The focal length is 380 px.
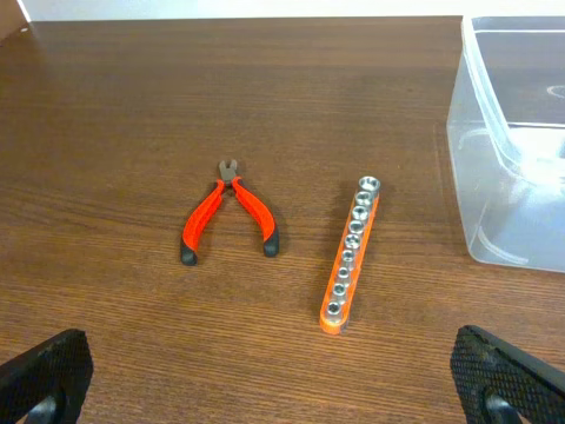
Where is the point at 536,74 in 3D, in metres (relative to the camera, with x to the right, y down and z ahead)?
(0.210, -0.114, 0.319)

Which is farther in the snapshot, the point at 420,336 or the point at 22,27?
the point at 22,27

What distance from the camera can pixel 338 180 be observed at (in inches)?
12.72

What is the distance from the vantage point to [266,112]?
0.40m

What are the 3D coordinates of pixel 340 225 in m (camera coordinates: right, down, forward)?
(0.044, 0.010, 0.291)

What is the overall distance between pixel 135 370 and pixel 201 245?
0.316 ft

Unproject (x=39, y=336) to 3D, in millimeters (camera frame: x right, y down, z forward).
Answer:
(-159, 81, 244)

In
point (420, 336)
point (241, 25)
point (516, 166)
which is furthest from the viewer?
point (241, 25)

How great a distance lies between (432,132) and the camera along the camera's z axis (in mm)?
359

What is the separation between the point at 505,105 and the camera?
34.3 centimetres

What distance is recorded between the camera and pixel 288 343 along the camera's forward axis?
23.1 cm

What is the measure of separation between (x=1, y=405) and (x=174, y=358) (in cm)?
17.5

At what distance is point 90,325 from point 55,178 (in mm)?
171

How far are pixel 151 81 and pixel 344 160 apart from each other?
27.2 cm

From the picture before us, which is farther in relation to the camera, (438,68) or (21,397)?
(438,68)

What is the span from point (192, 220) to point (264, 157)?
0.10 meters

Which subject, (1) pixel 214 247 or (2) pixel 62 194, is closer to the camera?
(1) pixel 214 247

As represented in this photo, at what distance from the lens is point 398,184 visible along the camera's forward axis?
1.037 ft

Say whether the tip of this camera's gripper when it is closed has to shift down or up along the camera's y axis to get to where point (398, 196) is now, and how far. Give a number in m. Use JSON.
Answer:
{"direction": "up", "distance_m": 0.047}

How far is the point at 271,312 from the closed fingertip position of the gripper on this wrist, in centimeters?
15.4

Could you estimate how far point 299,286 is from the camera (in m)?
0.26

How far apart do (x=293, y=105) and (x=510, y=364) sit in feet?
1.19

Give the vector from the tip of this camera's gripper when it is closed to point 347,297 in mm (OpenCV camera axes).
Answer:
(43, 19, 142)

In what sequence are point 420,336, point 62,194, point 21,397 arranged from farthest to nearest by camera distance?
1. point 62,194
2. point 420,336
3. point 21,397

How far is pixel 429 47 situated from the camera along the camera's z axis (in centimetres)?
47.3

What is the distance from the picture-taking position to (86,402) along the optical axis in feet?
0.70

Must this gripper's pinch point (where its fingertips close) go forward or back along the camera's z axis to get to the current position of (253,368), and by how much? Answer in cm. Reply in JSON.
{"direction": "forward", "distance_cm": 12.7}
